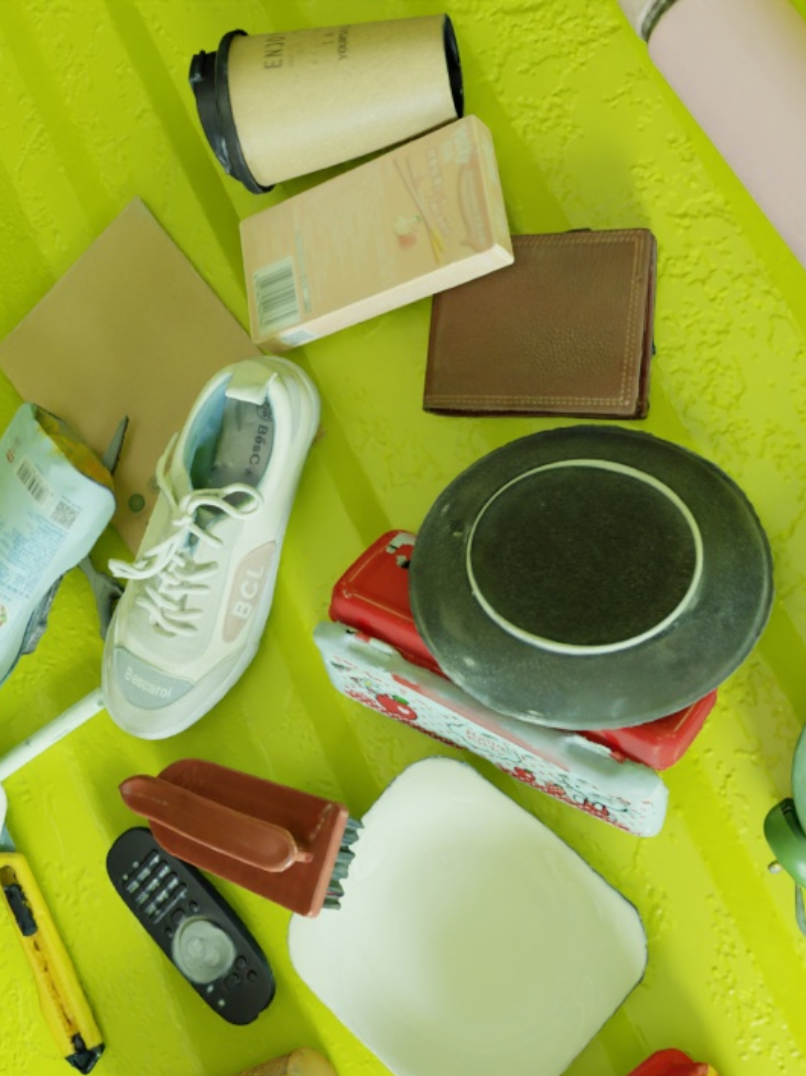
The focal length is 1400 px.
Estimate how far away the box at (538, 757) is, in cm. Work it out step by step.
Edges: (331, 591), (676, 763)
Physical size across the view ~ 20.6 cm
Apparent size = sqrt((676 - 331)**2 + (763 - 591)**2) = 385 px
Depth = focal length * physical size / apparent size = 1400 * 20.6 / 385 = 74.9 cm
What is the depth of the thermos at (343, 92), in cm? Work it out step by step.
Edges: (202, 129), (454, 38)
Physical size across the view ~ 15.2 cm
Apparent size = sqrt((454 - 202)**2 + (129 - 38)**2) = 268 px
Depth = focal length * physical size / apparent size = 1400 * 15.2 / 268 = 79.4 cm
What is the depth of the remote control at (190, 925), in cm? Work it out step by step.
Edges: (121, 833), (263, 1011)
Physical size across the view ~ 13.8 cm
Apparent size = sqrt((263 - 121)**2 + (1011 - 833)**2) = 228 px
Depth = focal length * physical size / apparent size = 1400 * 13.8 / 228 = 84.7 cm
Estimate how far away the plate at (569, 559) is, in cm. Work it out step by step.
Edges: (407, 584), (775, 584)
Physical size across the view ~ 18.5 cm
Apparent size = 775 - 407 = 368 px
Depth = focal length * physical size / apparent size = 1400 * 18.5 / 368 = 70.4 cm
